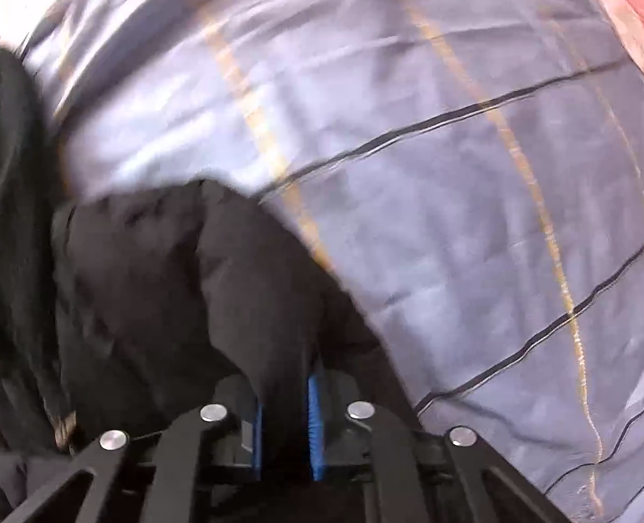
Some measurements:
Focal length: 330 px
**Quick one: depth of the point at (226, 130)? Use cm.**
20.4 cm.

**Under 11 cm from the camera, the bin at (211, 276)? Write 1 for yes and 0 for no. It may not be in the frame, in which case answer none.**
none

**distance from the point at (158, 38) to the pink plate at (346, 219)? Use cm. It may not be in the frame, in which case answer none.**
none

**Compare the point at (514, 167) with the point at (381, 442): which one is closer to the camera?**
The point at (381, 442).

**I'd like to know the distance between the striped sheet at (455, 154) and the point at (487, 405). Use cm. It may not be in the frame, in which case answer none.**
16.9 cm.

